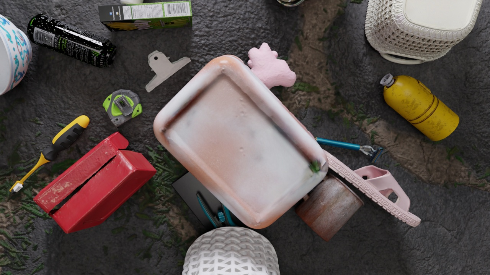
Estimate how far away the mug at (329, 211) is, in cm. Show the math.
Endpoints: (347, 186), (309, 226)
Actual span ≈ 11.0 cm
Span in pixels = √((347 − 309)² + (226 − 186)²) = 55 px
Focal length ≈ 350 px
Depth = focal length × actual span / span in pixels = 350 × 11.0 / 55 = 70.0 cm
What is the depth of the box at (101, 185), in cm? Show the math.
Endpoints: (60, 227), (140, 153)
Actual span ≈ 18.9 cm
Span in pixels = √((140 − 60)² + (227 − 153)²) = 109 px
Depth = focal length × actual span / span in pixels = 350 × 18.9 / 109 = 60.7 cm
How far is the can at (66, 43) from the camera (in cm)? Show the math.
Endpoints: (27, 24), (114, 57)
Actual span ≈ 16.1 cm
Span in pixels = √((114 − 27)² + (57 − 24)²) = 93 px
Depth = focal length × actual span / span in pixels = 350 × 16.1 / 93 = 60.6 cm
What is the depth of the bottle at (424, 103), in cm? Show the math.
Endpoints: (384, 76), (451, 133)
Actual span ≈ 17.7 cm
Span in pixels = √((451 − 384)² + (133 − 76)²) = 88 px
Depth = focal length × actual span / span in pixels = 350 × 17.7 / 88 = 70.4 cm
